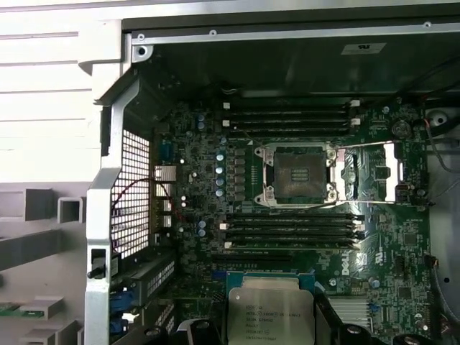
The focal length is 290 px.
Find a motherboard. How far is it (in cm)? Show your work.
Location: (299, 186)
Edge pixels: (156, 222), (428, 218)
Apparent span = sqrt((428 - 156)^2 + (222 - 218)^2) = 272 px
Real span ≈ 30.3 cm
Distance = focal length * real span / apparent span = 290 * 30.3 / 272 = 32.3 cm
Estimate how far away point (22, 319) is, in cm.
35.6
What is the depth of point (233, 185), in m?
0.33
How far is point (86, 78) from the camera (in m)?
0.37
